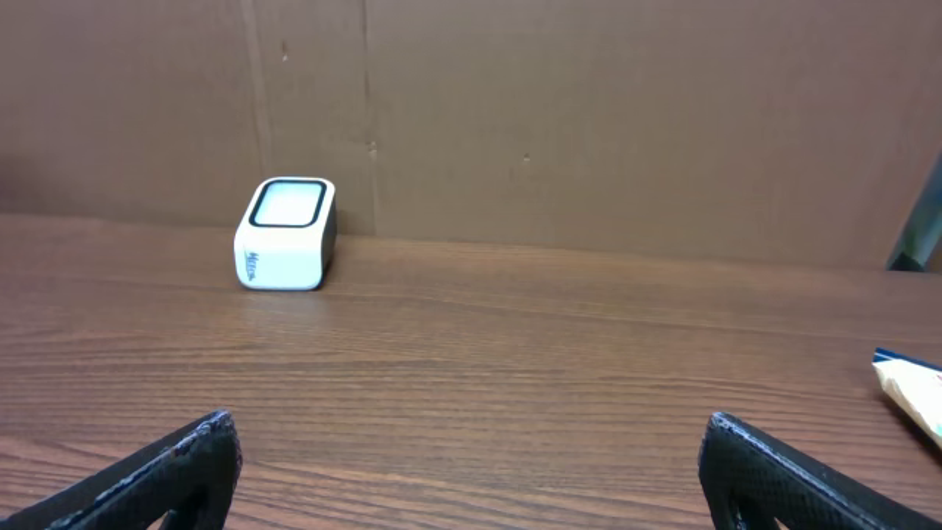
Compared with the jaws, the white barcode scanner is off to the left.
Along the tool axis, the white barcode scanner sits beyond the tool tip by 383 millimeters.
